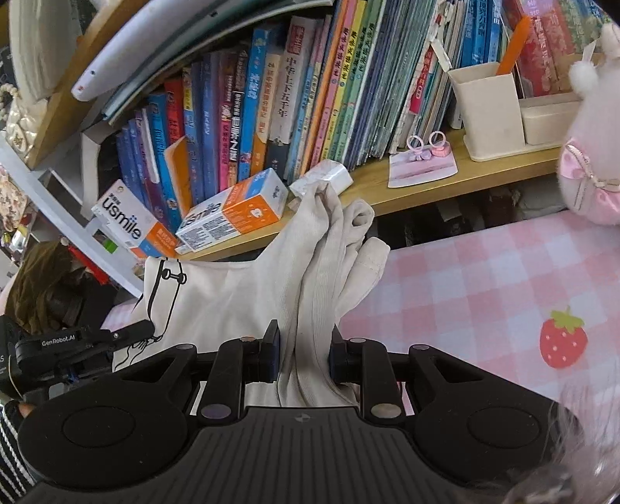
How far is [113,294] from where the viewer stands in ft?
1.889

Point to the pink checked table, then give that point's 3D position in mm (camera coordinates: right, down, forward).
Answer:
(484,279), at (135, 16, 181)

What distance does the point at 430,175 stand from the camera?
0.739ft

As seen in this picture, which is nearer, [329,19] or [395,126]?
[329,19]

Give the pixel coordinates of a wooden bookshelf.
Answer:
(407, 194)

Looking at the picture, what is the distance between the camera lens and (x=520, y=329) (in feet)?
0.471

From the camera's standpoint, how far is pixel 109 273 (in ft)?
1.403

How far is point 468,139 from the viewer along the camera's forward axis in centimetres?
20.7

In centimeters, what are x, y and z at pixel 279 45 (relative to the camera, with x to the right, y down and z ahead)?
(-2.0, -20.0, 21.9)

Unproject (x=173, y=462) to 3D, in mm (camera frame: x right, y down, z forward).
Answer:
(-23, 37, 39)

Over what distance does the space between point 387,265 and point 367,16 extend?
22.3 cm

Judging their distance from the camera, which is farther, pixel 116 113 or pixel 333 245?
pixel 116 113

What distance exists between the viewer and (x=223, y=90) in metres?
0.251

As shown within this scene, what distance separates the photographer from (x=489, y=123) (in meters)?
0.177

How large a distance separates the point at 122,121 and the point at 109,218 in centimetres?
13.6

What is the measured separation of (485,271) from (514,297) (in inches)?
1.28

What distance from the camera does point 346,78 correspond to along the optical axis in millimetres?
228

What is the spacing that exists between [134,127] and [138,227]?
139 mm

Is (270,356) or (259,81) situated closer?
(270,356)
